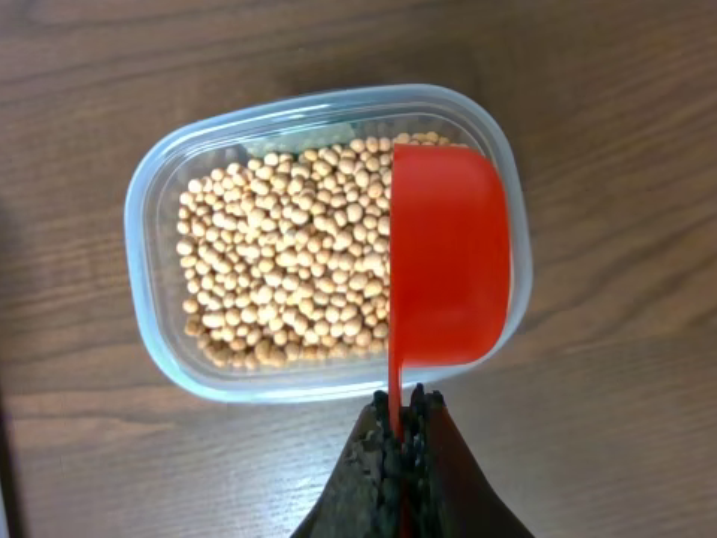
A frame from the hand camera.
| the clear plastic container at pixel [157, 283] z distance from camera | 200 millimeters |
